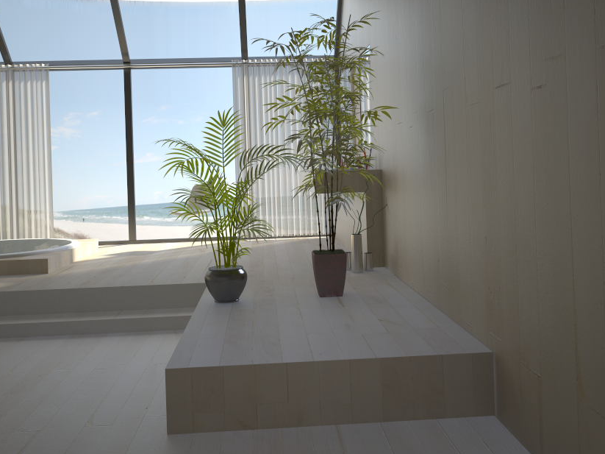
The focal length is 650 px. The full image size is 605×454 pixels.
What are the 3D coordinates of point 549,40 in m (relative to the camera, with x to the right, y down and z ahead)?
(0.80, -0.60, 2.05)

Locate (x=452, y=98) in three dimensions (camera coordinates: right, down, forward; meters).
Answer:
(0.73, -0.63, 3.14)

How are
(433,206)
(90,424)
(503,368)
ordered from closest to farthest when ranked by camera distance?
(503,368) < (90,424) < (433,206)

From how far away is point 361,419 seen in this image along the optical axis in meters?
2.75

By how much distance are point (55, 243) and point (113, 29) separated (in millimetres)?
11788

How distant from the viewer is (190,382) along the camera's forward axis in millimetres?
2694

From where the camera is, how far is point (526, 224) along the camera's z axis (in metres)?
2.33

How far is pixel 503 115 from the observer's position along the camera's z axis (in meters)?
2.48

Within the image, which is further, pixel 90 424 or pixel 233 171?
pixel 233 171

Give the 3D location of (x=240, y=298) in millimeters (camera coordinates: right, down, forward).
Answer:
(-384, 441, 4111)

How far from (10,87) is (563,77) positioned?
6865 mm

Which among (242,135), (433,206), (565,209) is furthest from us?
(242,135)

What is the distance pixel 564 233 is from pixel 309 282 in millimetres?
2685

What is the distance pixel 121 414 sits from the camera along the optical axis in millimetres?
2945

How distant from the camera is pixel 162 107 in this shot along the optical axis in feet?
57.4

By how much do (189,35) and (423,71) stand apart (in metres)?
15.0

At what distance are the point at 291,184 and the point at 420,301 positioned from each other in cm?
394

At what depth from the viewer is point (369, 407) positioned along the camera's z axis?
274cm

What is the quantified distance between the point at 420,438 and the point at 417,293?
1.55 meters

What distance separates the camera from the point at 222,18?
17.5 meters

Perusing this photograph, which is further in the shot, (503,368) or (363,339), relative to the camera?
(363,339)

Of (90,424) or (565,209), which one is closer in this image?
(565,209)

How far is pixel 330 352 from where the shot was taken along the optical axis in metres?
2.83
